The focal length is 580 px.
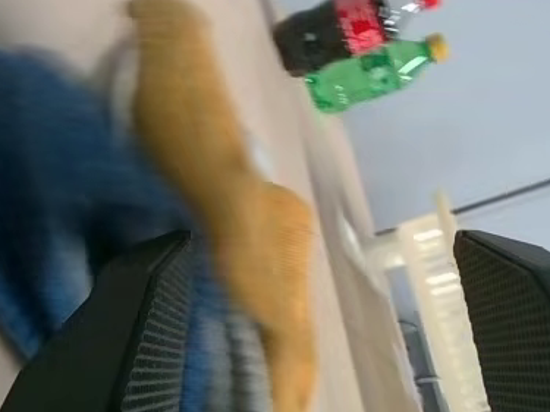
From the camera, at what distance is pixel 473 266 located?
0.320 ft

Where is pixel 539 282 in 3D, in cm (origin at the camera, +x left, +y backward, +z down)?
(-3.4, -7.5, 1.0)

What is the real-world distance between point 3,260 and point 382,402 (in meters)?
0.47

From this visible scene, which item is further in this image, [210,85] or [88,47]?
[88,47]

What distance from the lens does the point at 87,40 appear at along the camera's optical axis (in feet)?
0.69

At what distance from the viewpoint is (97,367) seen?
0.213 ft

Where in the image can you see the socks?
(228,222)

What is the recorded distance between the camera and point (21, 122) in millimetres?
113

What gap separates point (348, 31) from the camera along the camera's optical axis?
1.755 ft

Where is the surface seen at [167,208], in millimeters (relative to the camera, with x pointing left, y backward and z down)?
(20, -111, 1)

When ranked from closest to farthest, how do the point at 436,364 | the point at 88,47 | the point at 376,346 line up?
the point at 88,47 → the point at 436,364 → the point at 376,346

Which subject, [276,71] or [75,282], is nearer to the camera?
[75,282]

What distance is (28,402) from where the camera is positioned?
0.06 m

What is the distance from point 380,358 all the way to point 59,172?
1.679 ft

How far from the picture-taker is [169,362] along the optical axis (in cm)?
8.4

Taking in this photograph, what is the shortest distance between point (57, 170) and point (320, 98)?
0.59 meters

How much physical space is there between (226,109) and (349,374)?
13.86 inches

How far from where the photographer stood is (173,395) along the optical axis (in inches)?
3.41
